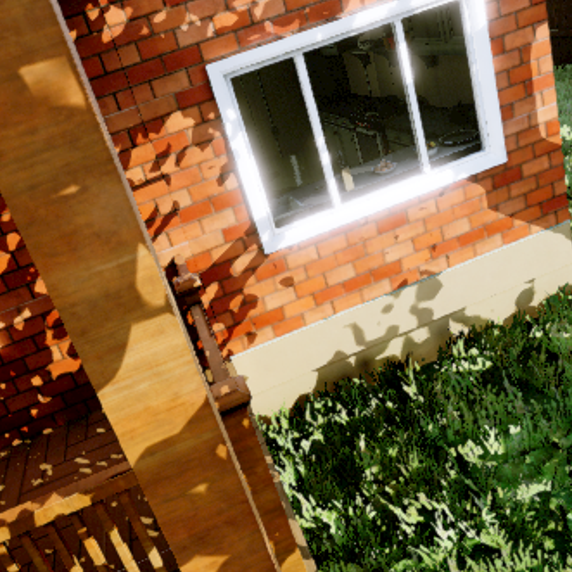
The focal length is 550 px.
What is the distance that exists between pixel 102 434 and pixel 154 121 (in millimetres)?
2183

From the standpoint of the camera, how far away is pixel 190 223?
380 cm

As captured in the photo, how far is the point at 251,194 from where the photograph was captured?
12.6 feet

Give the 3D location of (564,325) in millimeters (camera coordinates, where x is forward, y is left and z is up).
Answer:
(4734, -2179, -274)

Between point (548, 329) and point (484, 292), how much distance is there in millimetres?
541

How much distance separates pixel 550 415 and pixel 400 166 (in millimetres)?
2022

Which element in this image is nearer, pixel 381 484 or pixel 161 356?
pixel 161 356

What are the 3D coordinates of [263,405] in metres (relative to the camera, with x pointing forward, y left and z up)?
(4.59, 0.21, -0.92)

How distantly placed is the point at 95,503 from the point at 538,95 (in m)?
4.05

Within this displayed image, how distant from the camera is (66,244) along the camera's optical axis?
0.78 m

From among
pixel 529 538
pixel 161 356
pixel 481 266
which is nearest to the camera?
pixel 161 356

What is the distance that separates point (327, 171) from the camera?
3974 mm

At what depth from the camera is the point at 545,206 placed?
183 inches

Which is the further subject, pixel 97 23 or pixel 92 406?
pixel 92 406

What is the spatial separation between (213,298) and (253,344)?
1.71 ft

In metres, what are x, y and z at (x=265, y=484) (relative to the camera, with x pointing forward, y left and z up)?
(2.32, 0.10, -0.77)

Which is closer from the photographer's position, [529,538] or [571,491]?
[529,538]

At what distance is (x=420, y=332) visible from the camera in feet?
15.7

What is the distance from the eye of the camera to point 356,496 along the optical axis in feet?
12.2

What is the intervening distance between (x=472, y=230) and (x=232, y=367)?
217 cm

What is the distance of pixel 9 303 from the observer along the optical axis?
3.63 metres

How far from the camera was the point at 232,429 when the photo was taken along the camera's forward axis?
2167 millimetres

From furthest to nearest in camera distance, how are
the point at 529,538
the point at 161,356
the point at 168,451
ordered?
the point at 529,538
the point at 168,451
the point at 161,356
